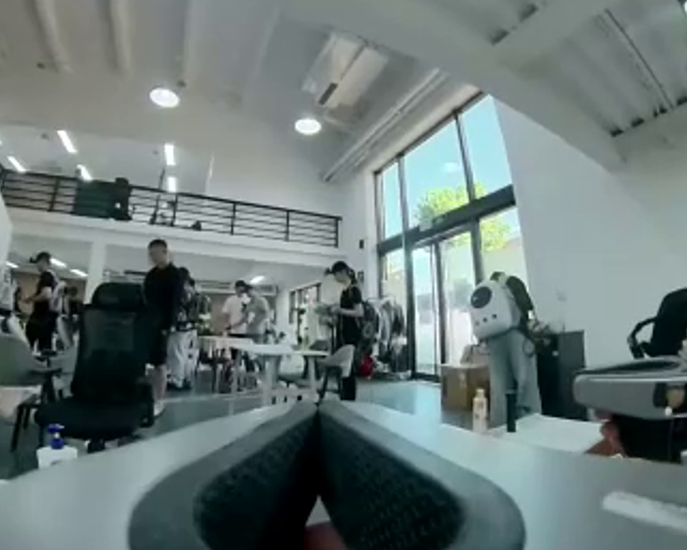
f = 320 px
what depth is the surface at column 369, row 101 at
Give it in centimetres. I'd estimate 587.6 cm.
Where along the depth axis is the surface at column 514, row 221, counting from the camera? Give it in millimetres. It's 4132 mm away.
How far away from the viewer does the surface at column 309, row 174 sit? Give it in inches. Roughly 290.8 in.
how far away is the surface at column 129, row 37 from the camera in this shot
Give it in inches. 170.7 in or so.
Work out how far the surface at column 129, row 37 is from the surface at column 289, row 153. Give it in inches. Roughly 165.6 in.
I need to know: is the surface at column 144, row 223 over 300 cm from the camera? Yes.
